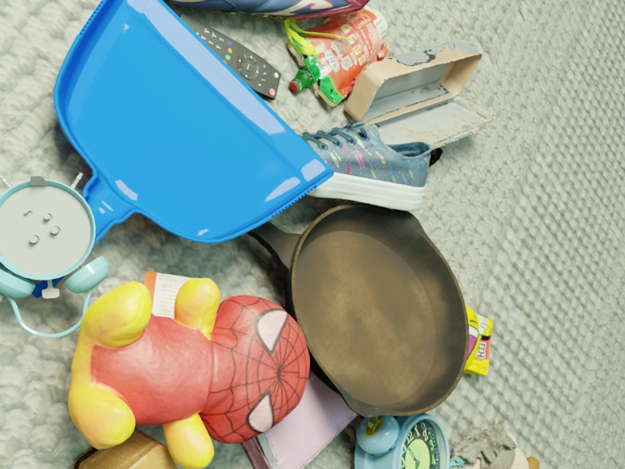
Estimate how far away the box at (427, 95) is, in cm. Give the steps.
Opposite edges: (346, 113), (488, 113)
Actual size ≈ 17.3 cm
Apparent size = 488 − 346 = 142 px
Focal length ≈ 700 px
Depth = focal length × actual size / apparent size = 700 × 17.3 / 142 = 85.3 cm
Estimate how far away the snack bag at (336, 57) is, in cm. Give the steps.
Opposite edges: (288, 49), (387, 50)
Actual size ≈ 11.3 cm
Apparent size = √((387 − 288)² + (50 − 49)²) = 99 px
Depth = focal length × actual size / apparent size = 700 × 11.3 / 99 = 79.9 cm
